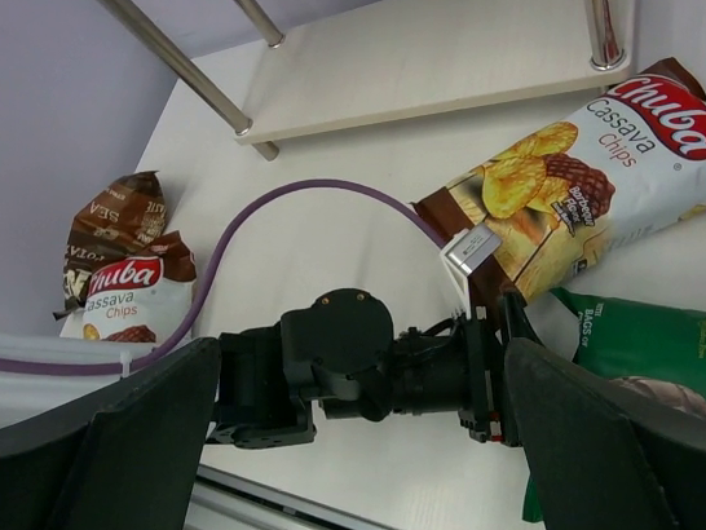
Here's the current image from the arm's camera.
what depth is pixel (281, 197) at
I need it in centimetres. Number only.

71.0

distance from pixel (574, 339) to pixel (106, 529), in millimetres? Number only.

421

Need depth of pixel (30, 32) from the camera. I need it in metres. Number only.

0.837

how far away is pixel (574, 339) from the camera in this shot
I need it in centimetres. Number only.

43.4

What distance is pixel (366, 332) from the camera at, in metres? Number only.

0.298

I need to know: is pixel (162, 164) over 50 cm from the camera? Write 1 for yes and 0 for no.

1

